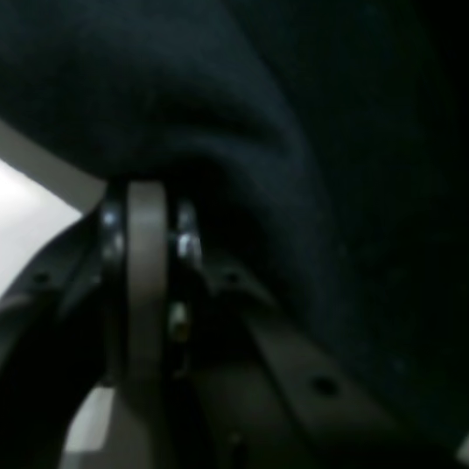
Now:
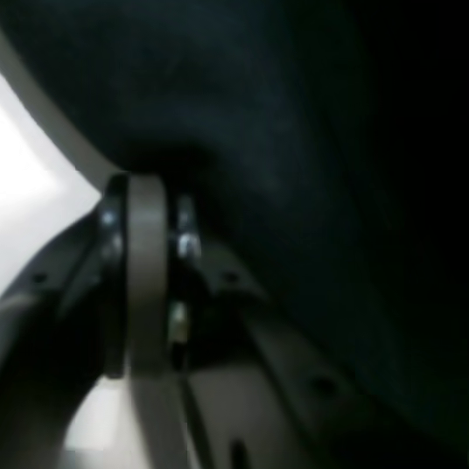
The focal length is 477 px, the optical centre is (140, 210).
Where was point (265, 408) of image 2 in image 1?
on the gripper
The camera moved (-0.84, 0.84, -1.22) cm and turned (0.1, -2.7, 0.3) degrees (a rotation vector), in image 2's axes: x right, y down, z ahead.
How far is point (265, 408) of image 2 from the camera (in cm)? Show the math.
In image 1: it moves with the camera, so can't triangulate
Estimated depth: about 6.6 cm
